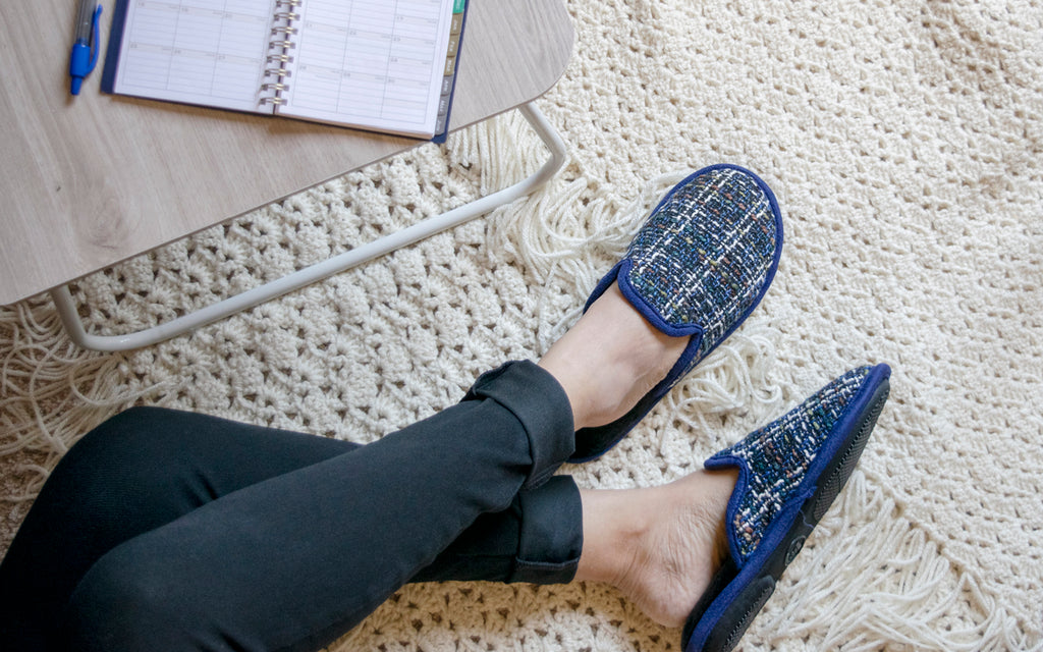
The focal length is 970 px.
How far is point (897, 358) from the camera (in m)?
0.782
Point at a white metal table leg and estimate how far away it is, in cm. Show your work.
Position in the image: (322, 266)
Edge pixels: (80, 345), (564, 158)
Apparent span = √((564 - 80)² + (345 - 158)²) = 519 px
Real span ≈ 40.5 cm
Depth = focal length · real span / apparent span = 970 · 40.5 / 519 = 75.7 cm
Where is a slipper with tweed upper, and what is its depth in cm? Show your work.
Position in the image: (694, 274)
Edge pixels: (588, 460), (750, 172)
Apparent span = √((750 - 588)² + (460 - 172)²) = 330 px
Real span ≈ 25.8 cm
Depth = focal length · real span / apparent span = 970 · 25.8 / 330 = 75.8 cm
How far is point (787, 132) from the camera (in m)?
0.806
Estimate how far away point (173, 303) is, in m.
0.778
